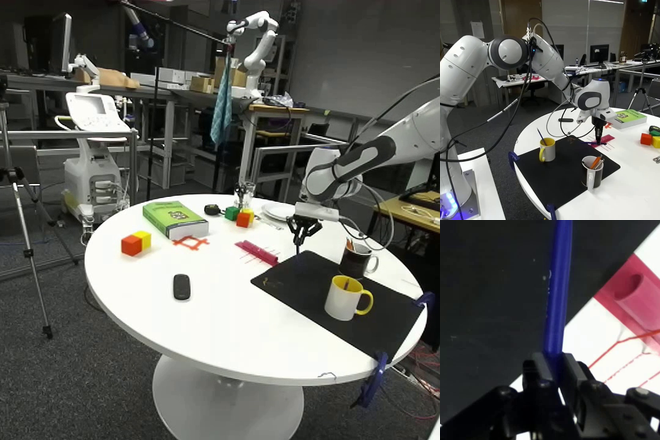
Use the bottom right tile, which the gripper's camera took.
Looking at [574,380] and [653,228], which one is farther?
[653,228]

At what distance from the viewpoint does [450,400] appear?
9.68 inches

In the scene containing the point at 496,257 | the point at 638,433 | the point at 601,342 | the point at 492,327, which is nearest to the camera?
the point at 638,433

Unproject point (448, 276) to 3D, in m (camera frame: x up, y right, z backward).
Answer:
(0.041, -0.078, -0.200)

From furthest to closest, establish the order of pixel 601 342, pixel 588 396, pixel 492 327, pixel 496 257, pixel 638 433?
pixel 601 342 > pixel 492 327 > pixel 496 257 > pixel 588 396 > pixel 638 433

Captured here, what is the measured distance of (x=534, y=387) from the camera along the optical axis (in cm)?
11.9

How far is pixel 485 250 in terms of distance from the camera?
0.651 feet

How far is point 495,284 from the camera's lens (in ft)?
0.688

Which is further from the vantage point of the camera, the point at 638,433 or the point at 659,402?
the point at 659,402

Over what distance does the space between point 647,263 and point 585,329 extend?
7.0 cm

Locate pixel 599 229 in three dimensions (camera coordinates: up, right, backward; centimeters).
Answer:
(7.3, 3.5, -21.1)

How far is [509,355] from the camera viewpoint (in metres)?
0.238

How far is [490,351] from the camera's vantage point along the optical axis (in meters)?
0.232

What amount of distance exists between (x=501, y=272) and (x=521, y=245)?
0.025 meters

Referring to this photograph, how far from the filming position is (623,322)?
0.248 meters

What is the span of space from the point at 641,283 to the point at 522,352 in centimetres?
10.7

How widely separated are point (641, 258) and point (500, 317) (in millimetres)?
119

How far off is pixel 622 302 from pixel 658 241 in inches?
2.13

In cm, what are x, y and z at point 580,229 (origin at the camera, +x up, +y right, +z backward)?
(7.3, 2.1, -20.8)

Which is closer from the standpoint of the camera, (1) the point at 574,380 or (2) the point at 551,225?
(1) the point at 574,380

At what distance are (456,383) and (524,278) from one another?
11.4cm

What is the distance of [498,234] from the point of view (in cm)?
19.6

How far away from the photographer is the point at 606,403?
0.112m
